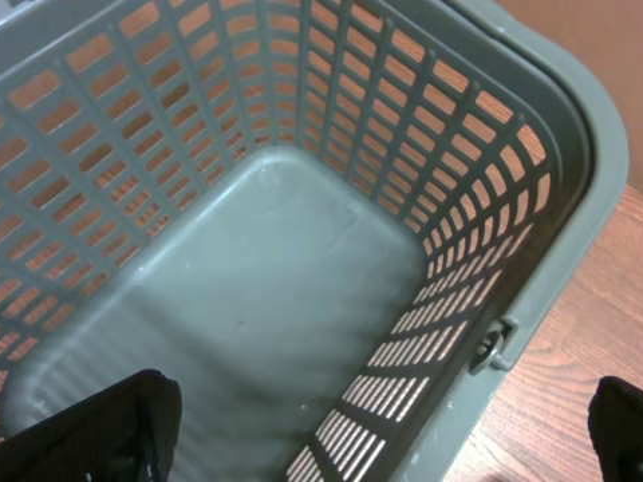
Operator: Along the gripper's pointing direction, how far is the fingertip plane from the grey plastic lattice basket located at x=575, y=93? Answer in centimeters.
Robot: approx. 17.3 centimeters
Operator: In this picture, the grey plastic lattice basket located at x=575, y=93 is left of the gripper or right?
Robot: right
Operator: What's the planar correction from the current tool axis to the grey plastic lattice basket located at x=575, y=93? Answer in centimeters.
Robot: right 10.5 centimeters and up 4.2 centimeters
